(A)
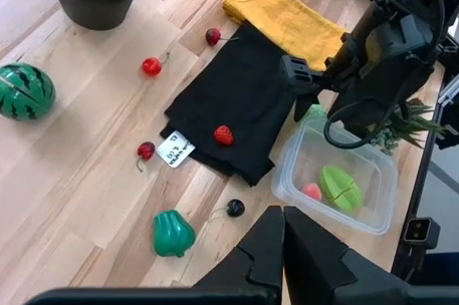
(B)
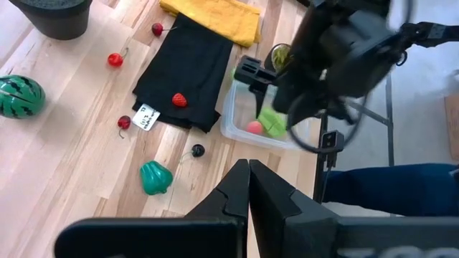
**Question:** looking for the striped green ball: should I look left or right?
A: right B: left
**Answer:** B

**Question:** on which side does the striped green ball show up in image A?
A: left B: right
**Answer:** A

